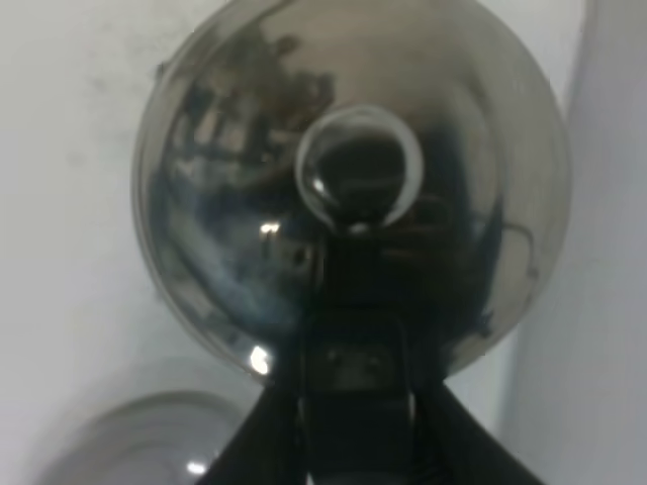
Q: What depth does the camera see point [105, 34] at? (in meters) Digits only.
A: 0.19
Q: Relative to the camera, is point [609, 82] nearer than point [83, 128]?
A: no
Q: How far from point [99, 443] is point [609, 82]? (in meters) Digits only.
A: 0.29
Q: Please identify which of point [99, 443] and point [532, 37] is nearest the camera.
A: point [99, 443]
